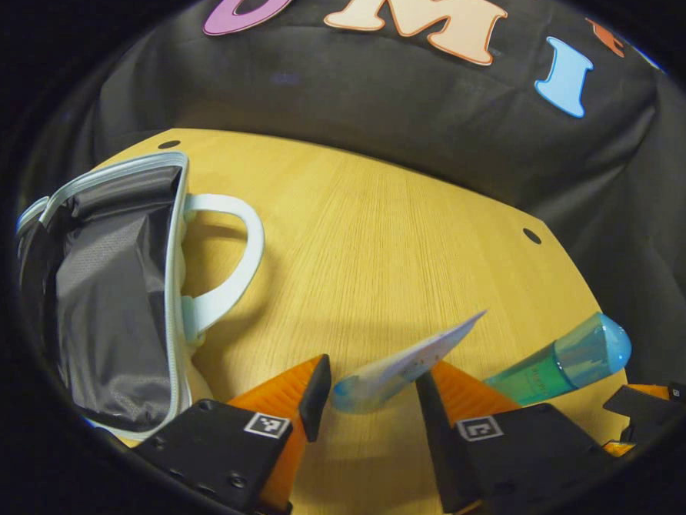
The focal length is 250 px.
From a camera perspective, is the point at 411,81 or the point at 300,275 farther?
the point at 411,81

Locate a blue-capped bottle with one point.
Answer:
[564, 362]

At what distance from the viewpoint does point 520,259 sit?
31.9 centimetres

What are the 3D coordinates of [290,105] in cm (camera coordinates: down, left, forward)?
(-35.8, 12.4, 41.6)

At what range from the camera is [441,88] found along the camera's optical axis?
0.331 meters

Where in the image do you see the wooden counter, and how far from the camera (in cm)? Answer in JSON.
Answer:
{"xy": [379, 239], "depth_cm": 28.5}

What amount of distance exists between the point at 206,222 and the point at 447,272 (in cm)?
28.0

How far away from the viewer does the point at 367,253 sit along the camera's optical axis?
10.27 inches

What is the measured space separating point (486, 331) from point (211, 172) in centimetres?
44.4

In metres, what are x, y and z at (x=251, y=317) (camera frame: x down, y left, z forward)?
(0.053, 0.073, 0.179)

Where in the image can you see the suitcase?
(110, 285)

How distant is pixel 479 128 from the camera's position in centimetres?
37.0

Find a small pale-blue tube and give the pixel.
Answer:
(404, 363)

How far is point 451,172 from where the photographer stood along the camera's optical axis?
46.4 cm

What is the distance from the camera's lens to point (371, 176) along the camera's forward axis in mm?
415

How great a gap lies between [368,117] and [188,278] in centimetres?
44.0

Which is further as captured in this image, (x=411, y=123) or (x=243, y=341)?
(x=411, y=123)

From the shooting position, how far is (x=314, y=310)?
196 millimetres

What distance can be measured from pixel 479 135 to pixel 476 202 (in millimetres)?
162

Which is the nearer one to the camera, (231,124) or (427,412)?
(427,412)

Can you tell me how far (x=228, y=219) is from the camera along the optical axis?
0.830 feet
